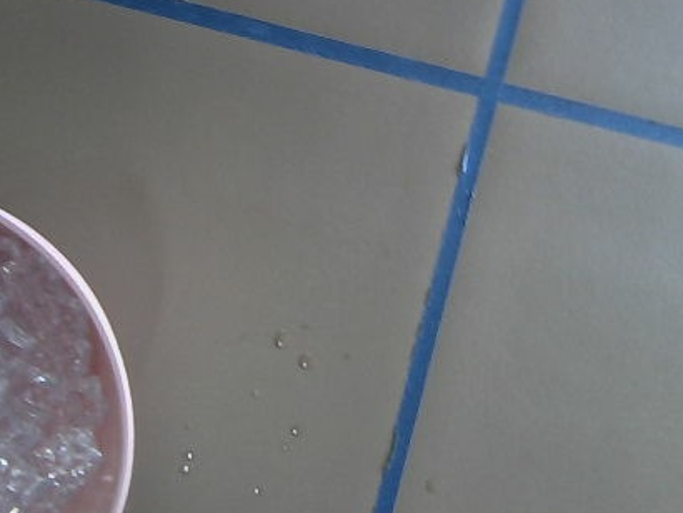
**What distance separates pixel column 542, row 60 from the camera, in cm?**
It's roughly 38.7 cm from the lens.

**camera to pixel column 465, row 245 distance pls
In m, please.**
0.396 m.

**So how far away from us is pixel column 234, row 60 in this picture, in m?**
0.366 m or so.

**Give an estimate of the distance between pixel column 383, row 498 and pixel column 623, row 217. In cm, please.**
approx 19.2 cm

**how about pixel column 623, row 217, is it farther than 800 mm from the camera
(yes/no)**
no

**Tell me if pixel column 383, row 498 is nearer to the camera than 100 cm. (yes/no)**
yes

